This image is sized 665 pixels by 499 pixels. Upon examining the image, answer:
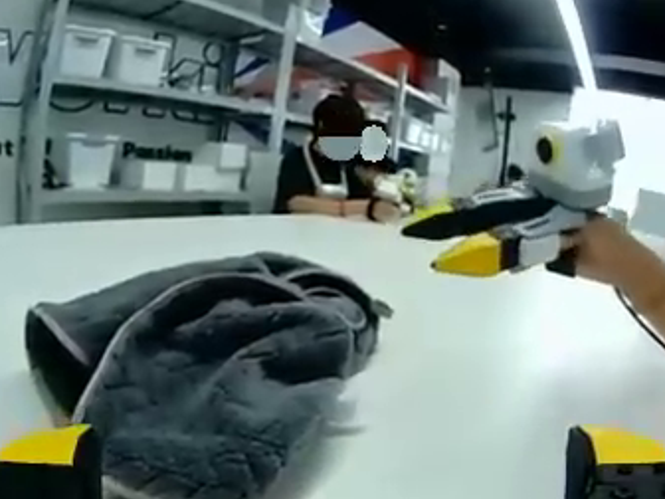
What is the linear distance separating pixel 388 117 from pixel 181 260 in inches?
141.79

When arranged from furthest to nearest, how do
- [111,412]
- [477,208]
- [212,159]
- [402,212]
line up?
[212,159] > [402,212] > [477,208] > [111,412]

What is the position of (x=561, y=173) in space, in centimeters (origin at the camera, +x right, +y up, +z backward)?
(18.3, 6.1, -29.7)

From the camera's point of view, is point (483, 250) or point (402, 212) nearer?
point (483, 250)

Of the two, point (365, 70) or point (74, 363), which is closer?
point (74, 363)

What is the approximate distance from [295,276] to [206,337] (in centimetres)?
16.5

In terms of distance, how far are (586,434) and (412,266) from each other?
0.728 metres

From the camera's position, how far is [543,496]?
0.195 metres

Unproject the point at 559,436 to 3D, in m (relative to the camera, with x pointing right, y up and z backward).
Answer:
(0.170, -0.140, -0.259)

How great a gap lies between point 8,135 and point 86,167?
0.628 m

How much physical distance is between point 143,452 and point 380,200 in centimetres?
144.3

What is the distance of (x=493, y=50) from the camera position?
16.514ft

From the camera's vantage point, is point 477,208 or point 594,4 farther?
point 594,4

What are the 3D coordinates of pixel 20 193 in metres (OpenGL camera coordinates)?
(-1.839, 0.333, -1.963)

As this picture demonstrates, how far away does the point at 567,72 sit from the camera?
5.188 meters

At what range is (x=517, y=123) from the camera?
6.118 metres

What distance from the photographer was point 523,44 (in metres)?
4.610

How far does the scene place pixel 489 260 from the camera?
0.959 ft

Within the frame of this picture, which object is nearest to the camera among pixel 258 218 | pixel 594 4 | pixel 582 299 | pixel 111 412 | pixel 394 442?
pixel 111 412

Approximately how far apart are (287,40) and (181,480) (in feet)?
9.259

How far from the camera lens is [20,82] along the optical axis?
1807 millimetres

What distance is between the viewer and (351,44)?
4.199 m

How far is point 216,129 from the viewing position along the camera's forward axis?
120.36 inches
